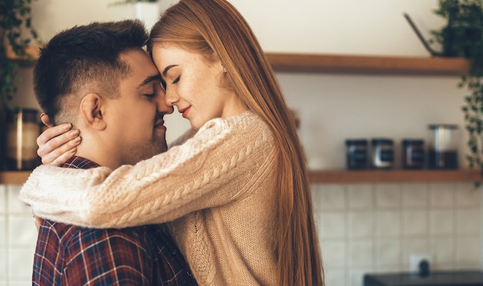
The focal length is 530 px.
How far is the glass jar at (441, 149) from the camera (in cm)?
227.5
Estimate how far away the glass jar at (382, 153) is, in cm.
220.5
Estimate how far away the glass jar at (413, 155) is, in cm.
224.0
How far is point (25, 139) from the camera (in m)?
1.923
